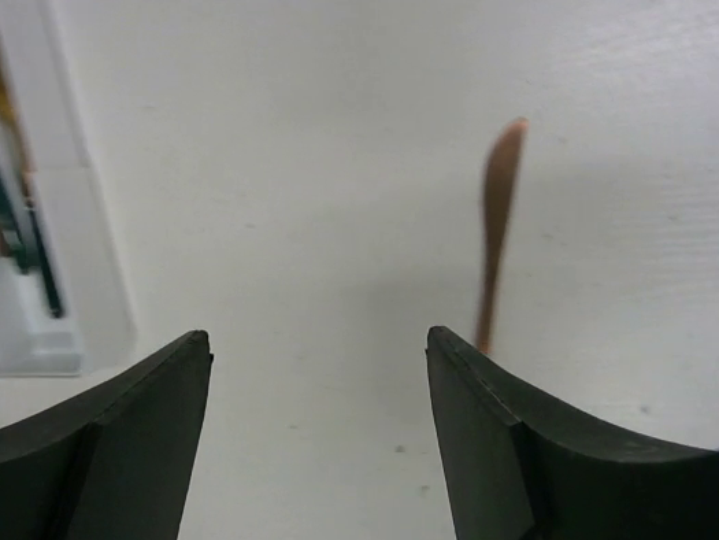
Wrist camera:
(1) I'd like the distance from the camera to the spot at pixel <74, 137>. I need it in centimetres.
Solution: 34.3 centimeters
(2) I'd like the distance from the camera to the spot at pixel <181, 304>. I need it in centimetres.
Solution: 34.8 centimeters
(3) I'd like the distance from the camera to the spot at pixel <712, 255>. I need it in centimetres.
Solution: 23.3 centimeters
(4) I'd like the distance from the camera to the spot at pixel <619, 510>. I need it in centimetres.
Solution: 5.1 centimeters
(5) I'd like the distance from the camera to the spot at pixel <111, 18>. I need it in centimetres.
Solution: 31.6 centimeters
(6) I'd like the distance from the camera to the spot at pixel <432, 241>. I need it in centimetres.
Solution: 27.7 centimeters
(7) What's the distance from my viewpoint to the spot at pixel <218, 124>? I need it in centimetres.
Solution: 30.7 centimeters
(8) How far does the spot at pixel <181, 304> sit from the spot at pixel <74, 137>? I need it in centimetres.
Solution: 13.0 centimeters
